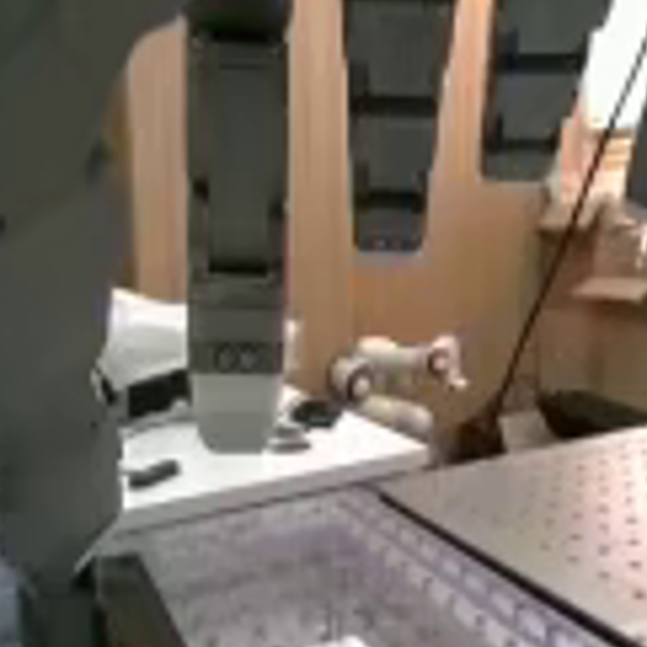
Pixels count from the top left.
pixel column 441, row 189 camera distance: 125 inches
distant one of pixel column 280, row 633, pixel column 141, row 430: Pixel column 141, row 430
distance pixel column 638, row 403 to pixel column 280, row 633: 114 inches
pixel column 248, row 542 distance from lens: 18 inches
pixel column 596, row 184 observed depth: 137 inches
